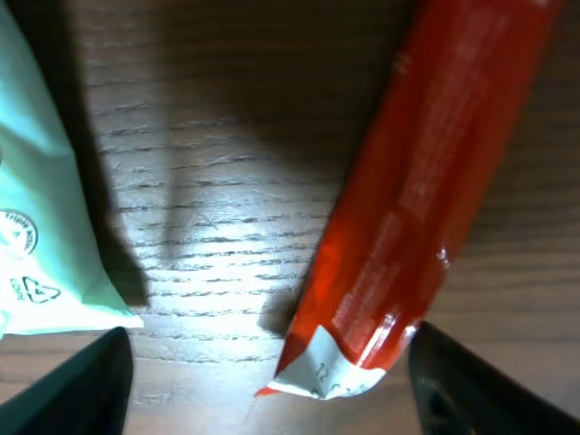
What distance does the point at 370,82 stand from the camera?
9.4 centimetres

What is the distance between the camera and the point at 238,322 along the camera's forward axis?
0.122m

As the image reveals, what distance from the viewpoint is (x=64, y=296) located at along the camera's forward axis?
0.092 m

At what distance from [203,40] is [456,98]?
0.055 meters

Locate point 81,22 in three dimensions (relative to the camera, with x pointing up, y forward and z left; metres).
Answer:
(0.044, 0.084, 0.046)

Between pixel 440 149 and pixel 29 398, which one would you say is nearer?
pixel 29 398

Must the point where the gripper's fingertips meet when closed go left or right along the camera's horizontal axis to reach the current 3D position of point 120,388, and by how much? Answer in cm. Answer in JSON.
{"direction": "left", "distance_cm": 3.1}

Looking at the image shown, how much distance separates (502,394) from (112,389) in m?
0.074

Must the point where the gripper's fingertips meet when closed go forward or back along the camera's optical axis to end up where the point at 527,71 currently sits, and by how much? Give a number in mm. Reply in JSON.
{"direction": "back", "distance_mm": 17}

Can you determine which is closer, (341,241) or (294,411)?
(341,241)

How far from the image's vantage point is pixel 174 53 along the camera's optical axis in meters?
0.088

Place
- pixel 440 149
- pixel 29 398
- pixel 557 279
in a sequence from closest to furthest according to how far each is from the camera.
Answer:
pixel 29 398 → pixel 440 149 → pixel 557 279

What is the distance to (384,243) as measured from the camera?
91 mm

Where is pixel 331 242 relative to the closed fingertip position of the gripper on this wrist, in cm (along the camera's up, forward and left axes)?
(2.8, 1.0, -1.8)

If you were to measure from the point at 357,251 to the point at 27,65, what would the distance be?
0.083 metres

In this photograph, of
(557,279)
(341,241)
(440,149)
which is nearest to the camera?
(440,149)

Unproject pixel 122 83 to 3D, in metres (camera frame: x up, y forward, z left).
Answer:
(0.032, 0.090, 0.040)

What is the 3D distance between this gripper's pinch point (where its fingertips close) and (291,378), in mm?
18

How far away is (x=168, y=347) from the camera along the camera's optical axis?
126 millimetres

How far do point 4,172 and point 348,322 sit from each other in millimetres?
84

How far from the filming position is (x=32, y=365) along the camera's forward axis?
126 mm

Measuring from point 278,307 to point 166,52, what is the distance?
0.254 feet

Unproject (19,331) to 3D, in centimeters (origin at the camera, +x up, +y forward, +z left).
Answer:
(-3.1, 10.2, 7.4)

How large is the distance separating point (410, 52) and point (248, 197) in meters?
0.051

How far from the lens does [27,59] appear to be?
0.076 metres

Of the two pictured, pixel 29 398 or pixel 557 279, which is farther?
pixel 557 279

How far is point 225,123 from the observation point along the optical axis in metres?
0.096
